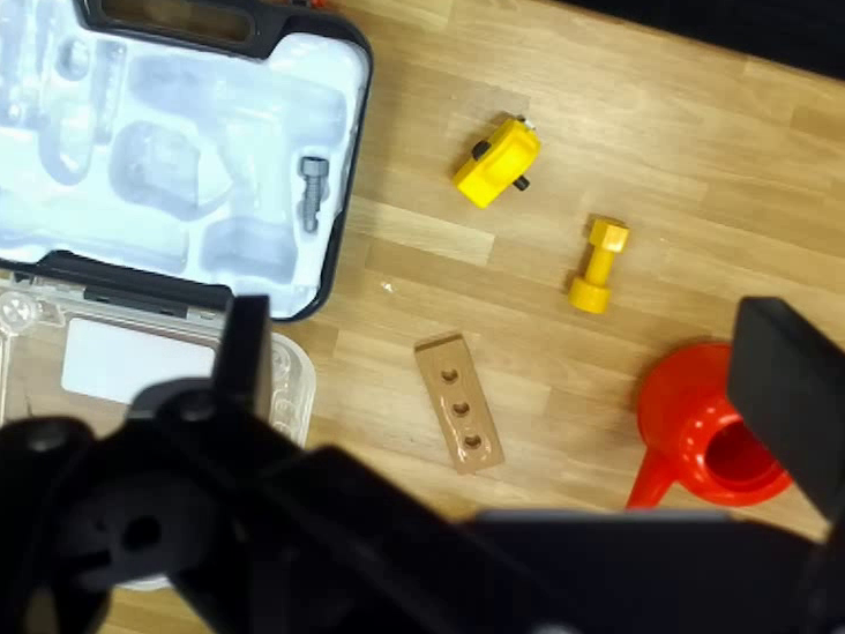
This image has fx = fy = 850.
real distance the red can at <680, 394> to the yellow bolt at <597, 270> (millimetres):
107
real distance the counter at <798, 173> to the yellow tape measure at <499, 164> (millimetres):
228
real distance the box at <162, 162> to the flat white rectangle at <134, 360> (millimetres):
185
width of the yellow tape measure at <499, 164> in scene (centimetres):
4.6
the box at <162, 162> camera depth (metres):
0.612
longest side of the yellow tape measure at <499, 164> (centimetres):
6.5
